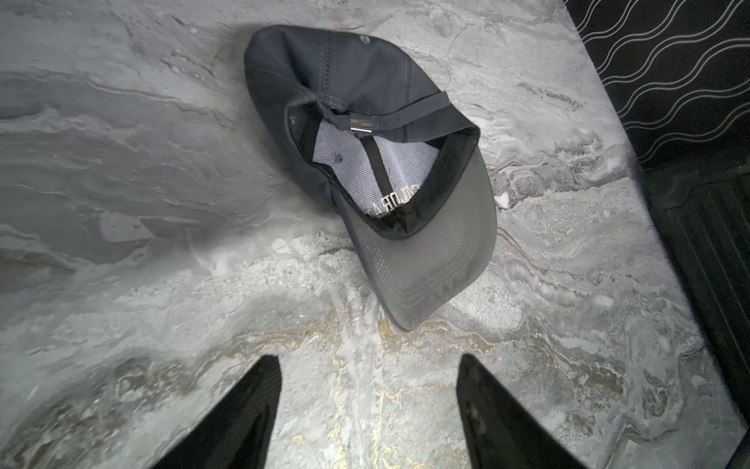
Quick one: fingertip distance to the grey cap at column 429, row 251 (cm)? 15.4
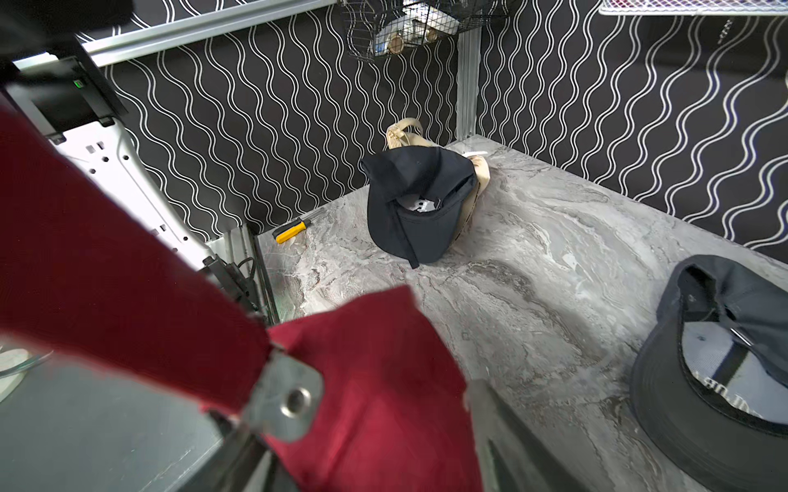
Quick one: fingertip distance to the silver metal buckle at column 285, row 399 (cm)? 3.3
